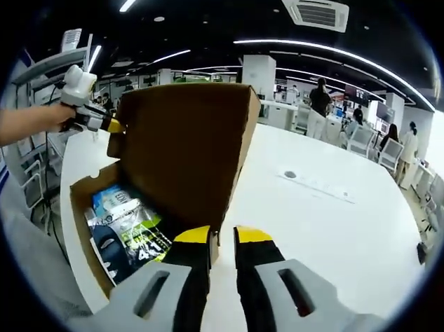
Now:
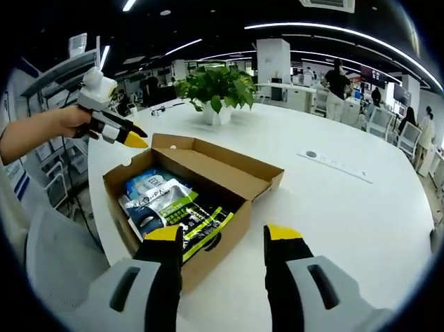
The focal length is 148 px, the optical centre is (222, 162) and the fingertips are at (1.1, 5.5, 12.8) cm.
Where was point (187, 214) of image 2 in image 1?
[149, 240]
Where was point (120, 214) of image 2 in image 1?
[84, 231]
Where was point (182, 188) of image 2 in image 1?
[146, 209]
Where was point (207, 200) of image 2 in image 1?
[170, 226]
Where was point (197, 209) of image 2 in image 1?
[159, 235]
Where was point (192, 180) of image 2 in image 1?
[157, 201]
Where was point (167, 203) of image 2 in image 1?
[129, 225]
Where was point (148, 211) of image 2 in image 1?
[110, 231]
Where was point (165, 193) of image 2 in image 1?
[129, 213]
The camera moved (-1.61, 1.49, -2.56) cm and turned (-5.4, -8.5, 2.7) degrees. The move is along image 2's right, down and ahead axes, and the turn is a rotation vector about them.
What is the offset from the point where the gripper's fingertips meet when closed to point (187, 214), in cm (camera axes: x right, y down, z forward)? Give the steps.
In image 1: (149, 240)
Lens distortion: too large to triangulate
Depth ~ 20.9 cm
Right of the camera ~ -5.2 cm
Down from the camera ~ 7.9 cm
From the fingertips = (right, down, depth) - fingertips = (-5.2, 7.9, 20.9) - (1.1, 5.5, 12.8) = (-6.3, 2.4, 8.1) cm
Between the fingers? no
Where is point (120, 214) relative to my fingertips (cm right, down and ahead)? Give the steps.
In image 1: (84, 231)
Lens distortion: too large to triangulate
Depth ~ 20.8 cm
Right of the camera ~ -18.2 cm
Down from the camera ~ 9.5 cm
From the fingertips = (right, down, depth) - fingertips = (-18.2, 9.5, 20.8) - (1.1, 5.5, 12.8) = (-19.3, 4.0, 8.0) cm
Between the fingers? no
